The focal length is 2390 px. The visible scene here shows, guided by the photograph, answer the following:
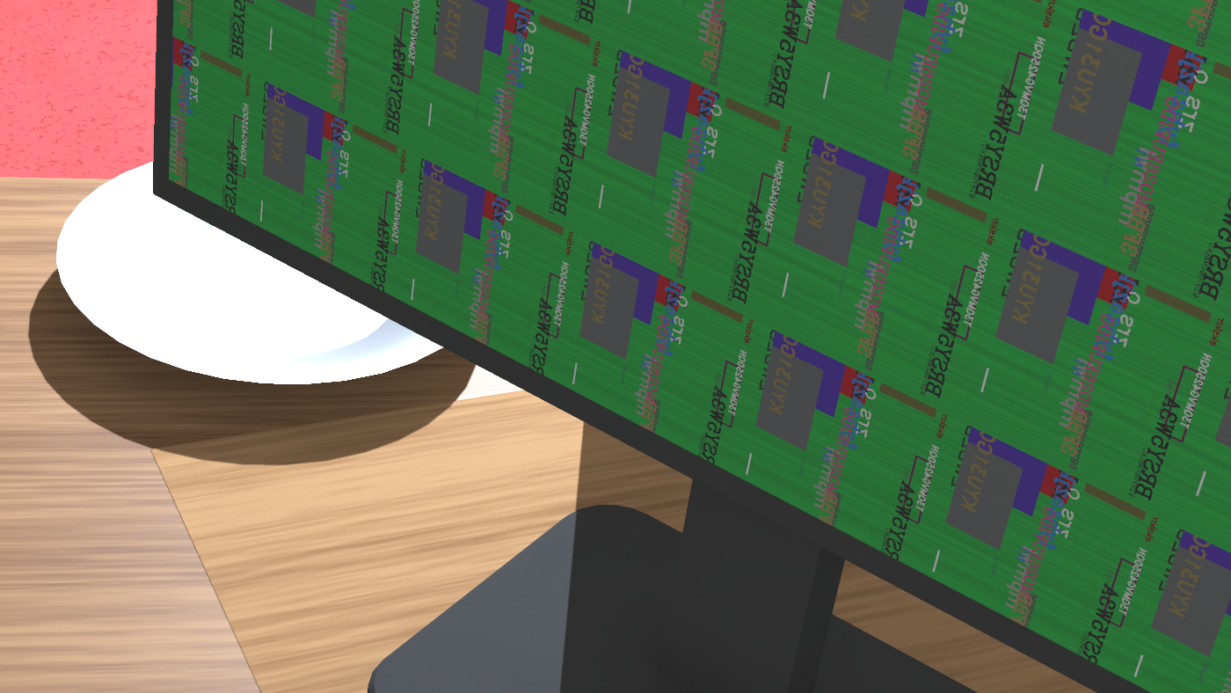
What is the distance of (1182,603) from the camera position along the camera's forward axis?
75.5cm

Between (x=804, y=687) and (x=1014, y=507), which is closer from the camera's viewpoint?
(x=1014, y=507)

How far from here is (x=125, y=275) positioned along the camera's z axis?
1.099 metres

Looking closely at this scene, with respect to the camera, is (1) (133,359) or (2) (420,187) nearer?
(2) (420,187)

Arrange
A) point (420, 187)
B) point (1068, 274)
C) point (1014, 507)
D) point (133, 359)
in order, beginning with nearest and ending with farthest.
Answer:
1. point (1068, 274)
2. point (1014, 507)
3. point (420, 187)
4. point (133, 359)

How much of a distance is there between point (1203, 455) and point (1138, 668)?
8.7 cm

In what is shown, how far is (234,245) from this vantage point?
1.139 meters

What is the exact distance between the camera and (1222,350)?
709 mm

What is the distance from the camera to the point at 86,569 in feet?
3.098

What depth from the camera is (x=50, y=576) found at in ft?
3.078

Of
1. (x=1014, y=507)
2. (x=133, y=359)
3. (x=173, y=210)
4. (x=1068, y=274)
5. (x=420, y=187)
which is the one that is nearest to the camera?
(x=1068, y=274)

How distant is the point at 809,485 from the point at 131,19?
6.248 feet

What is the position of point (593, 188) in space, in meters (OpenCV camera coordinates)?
(-0.007, -0.054, 0.826)

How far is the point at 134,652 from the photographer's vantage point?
2.982 ft

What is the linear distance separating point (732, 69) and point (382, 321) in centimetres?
37.2

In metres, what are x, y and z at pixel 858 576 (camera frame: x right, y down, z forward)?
(0.102, 0.096, 1.003)

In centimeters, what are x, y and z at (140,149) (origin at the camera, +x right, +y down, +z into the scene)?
(-47.1, -19.5, 237.4)

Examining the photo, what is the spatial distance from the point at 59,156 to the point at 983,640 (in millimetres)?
1563

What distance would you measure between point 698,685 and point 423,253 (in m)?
0.195

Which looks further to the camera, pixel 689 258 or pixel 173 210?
pixel 173 210

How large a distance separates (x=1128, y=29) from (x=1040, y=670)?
362 millimetres

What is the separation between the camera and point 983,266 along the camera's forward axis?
0.746m

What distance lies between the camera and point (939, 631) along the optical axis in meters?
0.980
